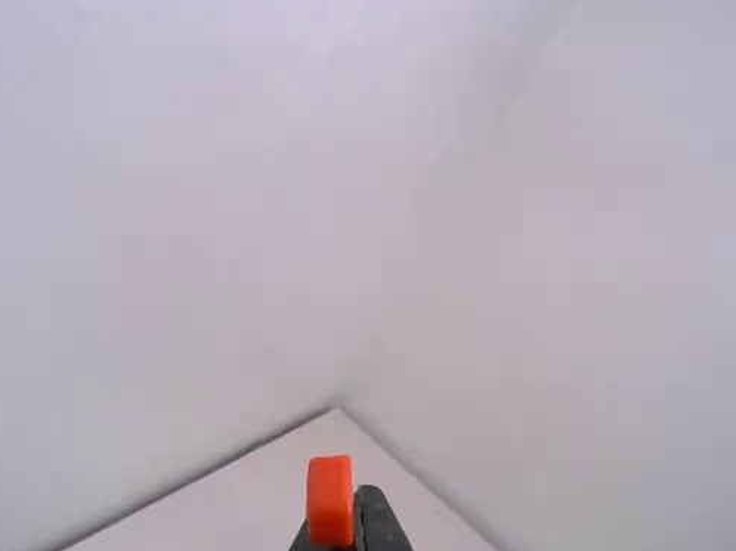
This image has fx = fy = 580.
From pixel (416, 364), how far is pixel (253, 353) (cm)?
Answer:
37.0
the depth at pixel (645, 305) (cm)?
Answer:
82.4
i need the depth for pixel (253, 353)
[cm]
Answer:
72.5
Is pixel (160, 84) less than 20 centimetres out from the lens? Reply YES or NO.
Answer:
NO
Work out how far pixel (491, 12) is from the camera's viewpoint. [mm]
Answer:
710
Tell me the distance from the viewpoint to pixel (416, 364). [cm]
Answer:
101.0
